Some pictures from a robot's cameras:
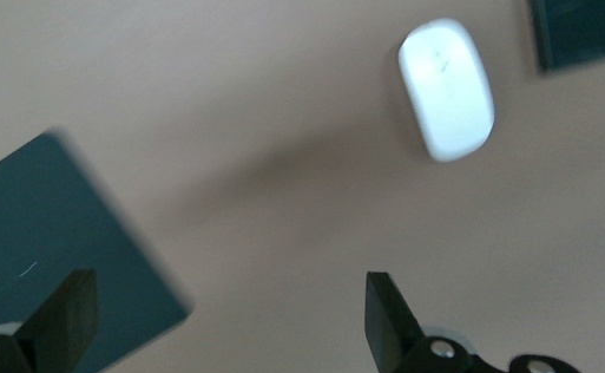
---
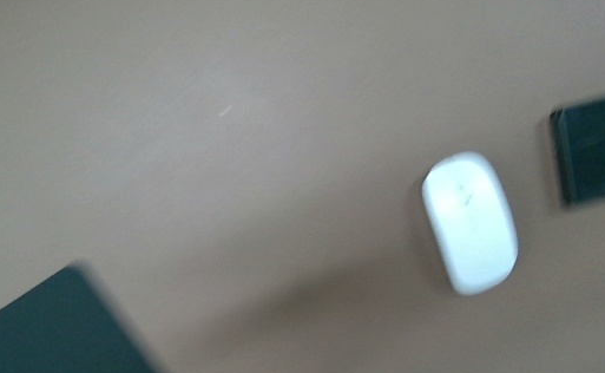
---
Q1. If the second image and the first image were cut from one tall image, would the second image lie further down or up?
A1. up

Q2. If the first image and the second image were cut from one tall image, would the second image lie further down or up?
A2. up

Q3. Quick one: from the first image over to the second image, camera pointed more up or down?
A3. up

